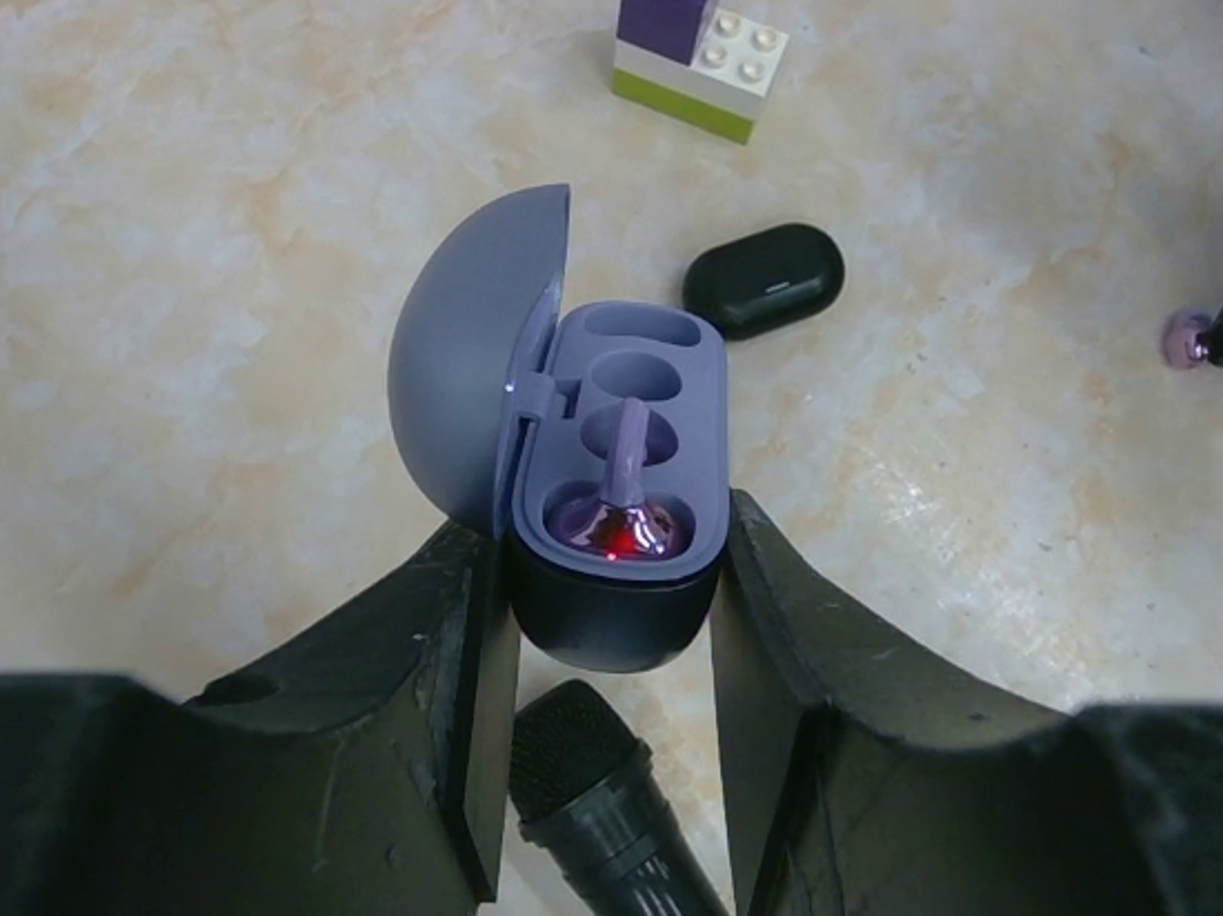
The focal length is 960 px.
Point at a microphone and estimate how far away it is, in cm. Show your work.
Position in the image: (610, 834)
Endpoints: (547, 848), (662, 794)
Size in the image = √((662 − 547)² + (848 − 794)²) = 127 px
Actual size ≈ 4.0 cm
Distance from the camera = focal length × actual size ÷ size in the image = 960 × 4.0 ÷ 127 = 30.2 cm
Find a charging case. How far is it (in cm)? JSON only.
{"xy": [588, 423], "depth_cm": 12.9}
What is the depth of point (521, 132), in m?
0.414
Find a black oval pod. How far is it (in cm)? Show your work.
Position in the image: (768, 281)
Endpoints: (747, 236), (777, 327)
Size in the image = √((777 − 747)² + (327 − 236)²) = 96 px
Actual size ≈ 3.8 cm
Distance from the camera = focal length × actual size ÷ size in the image = 960 × 3.8 ÷ 96 = 38.0 cm
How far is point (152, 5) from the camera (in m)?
0.422
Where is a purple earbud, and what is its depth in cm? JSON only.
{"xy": [625, 514], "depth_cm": 11.8}
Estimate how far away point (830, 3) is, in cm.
44.1
